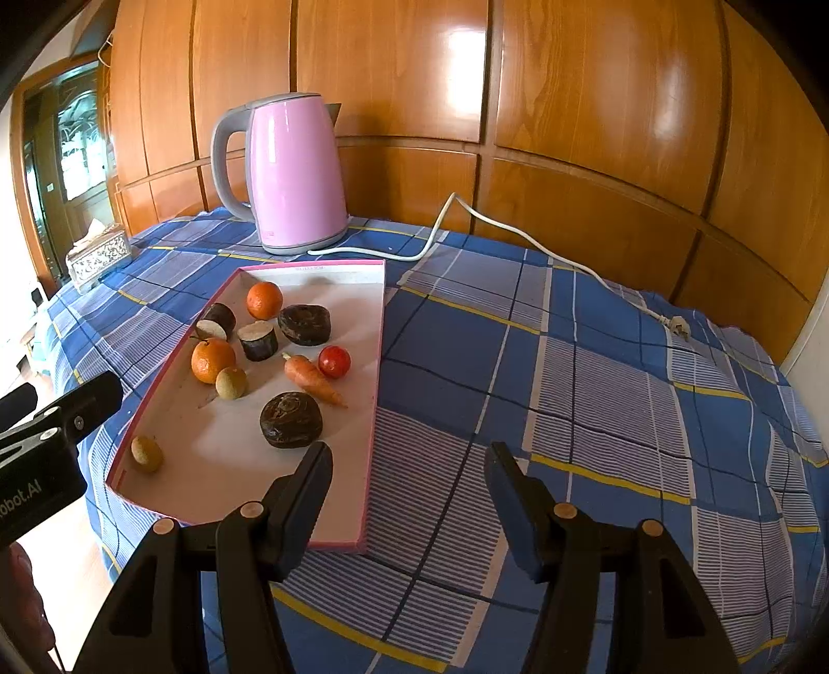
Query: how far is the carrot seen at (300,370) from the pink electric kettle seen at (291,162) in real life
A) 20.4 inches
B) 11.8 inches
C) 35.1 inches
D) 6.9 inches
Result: B
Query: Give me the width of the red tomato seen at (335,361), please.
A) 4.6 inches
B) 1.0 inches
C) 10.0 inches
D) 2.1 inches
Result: B
